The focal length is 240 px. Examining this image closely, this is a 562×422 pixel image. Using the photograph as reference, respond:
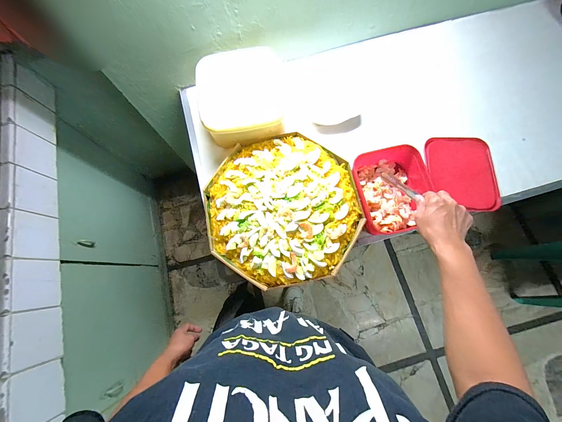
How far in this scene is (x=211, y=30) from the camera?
1.859 feet

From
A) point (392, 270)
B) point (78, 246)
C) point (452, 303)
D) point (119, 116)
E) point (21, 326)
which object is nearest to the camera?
point (452, 303)

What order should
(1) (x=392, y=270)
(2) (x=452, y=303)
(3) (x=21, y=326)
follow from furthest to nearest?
(1) (x=392, y=270) → (3) (x=21, y=326) → (2) (x=452, y=303)

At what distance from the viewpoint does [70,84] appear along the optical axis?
84.4 cm

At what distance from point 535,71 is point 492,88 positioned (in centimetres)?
16.8

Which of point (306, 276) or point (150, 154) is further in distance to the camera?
point (150, 154)

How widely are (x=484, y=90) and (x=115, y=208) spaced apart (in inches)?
52.68

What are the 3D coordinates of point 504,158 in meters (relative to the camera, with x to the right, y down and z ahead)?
(0.594, -0.141, 0.642)

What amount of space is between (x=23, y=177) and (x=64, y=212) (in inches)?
5.52

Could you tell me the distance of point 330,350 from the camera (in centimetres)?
25.6

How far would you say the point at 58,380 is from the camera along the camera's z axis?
541 mm

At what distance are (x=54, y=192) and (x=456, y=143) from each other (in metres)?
1.07

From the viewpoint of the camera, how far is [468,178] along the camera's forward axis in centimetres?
60.4

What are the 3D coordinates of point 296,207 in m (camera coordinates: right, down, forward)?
(0.037, -0.009, 0.552)

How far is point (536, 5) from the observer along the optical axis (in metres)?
0.75

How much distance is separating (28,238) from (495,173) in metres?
1.16

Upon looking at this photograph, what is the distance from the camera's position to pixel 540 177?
2.004 feet

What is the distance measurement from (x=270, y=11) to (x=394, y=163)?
47.2cm

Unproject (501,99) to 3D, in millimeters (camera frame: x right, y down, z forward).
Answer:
(636, -322, 695)

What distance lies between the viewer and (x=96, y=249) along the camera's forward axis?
2.780ft

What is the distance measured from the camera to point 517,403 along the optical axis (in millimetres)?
250

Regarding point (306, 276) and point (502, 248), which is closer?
point (306, 276)

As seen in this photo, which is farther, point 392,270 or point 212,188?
point 392,270
